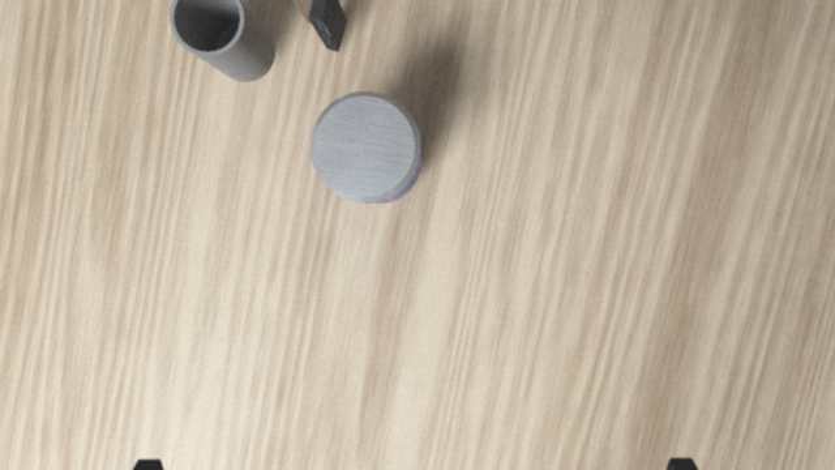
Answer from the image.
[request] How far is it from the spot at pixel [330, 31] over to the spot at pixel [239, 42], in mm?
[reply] About 70mm.
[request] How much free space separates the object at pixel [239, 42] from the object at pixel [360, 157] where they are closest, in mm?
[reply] About 86mm.
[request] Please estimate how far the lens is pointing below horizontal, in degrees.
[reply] About 87 deg.
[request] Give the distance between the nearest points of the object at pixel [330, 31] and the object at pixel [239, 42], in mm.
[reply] About 44mm.
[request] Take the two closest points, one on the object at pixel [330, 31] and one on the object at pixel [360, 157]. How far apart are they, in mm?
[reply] About 63mm.
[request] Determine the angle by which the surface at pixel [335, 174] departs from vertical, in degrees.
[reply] About 90 deg.
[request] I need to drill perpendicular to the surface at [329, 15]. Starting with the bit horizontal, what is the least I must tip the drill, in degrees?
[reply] About 2 deg.
